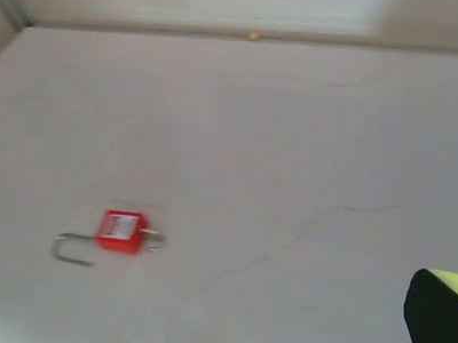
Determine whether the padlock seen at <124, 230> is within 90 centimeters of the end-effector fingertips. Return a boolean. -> true
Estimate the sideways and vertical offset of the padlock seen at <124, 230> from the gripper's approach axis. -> left 6.0 centimeters, down 22.6 centimeters
